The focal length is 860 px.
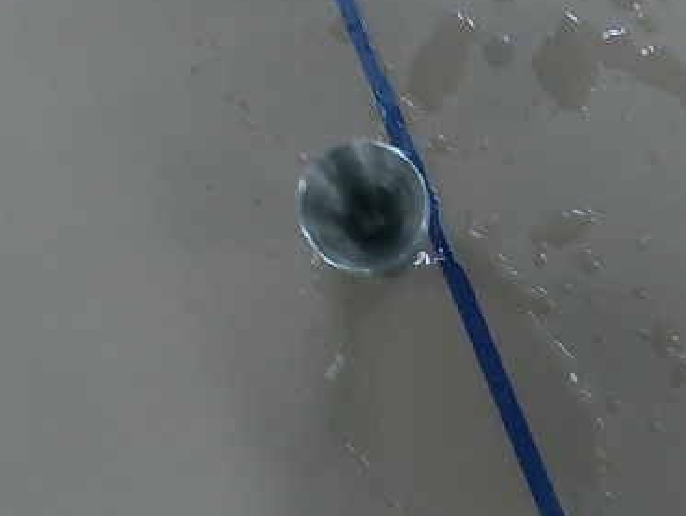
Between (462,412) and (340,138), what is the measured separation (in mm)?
148

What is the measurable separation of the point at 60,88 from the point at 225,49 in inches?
3.54

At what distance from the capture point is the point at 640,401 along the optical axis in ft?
1.34

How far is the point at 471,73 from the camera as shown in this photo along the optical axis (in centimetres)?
42.9

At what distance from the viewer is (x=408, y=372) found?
42.2 cm

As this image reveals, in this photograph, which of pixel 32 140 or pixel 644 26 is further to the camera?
pixel 32 140

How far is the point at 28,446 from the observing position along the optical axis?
44.0 centimetres

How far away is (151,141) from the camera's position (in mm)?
444

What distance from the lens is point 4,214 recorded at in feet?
1.48

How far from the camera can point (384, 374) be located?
424 millimetres

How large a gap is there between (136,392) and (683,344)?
10.48 inches

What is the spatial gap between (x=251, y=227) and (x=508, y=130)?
138 millimetres

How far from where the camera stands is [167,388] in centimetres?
43.5

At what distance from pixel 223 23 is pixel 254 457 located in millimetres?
221

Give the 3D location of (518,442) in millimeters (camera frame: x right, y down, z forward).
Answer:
(83, 87, 415)

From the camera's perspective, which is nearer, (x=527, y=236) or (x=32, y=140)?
(x=527, y=236)

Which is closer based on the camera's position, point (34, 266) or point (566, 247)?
point (566, 247)

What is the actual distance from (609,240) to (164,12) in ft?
0.84

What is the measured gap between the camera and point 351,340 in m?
0.43

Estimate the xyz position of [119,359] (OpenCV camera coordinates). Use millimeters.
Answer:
(-112, 50, 438)

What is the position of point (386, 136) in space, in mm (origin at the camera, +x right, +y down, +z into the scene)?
(22, -61, 432)
